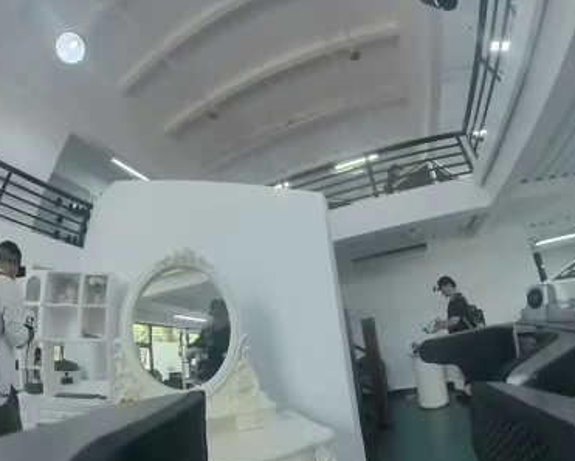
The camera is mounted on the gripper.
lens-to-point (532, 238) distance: 2.83 metres
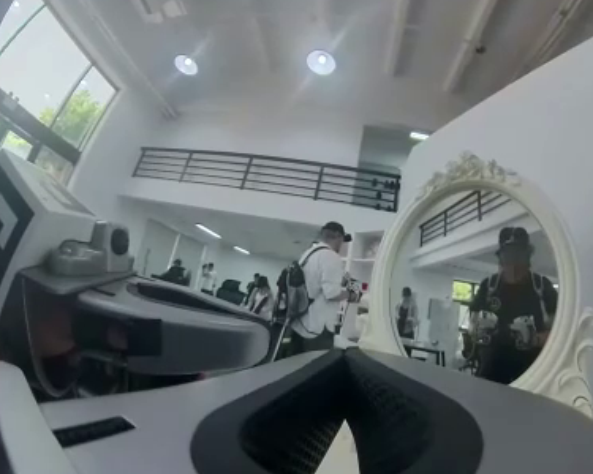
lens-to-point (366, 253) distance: 2.28 metres
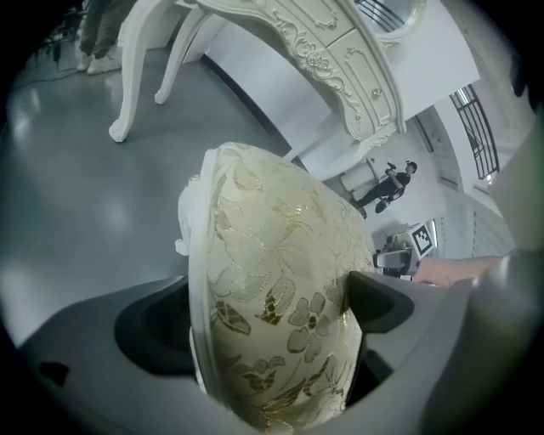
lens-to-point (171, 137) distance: 0.43 metres
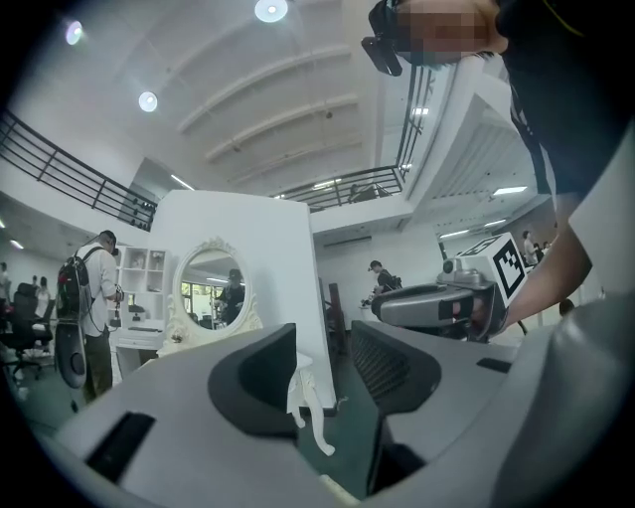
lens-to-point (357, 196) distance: 3.24 metres
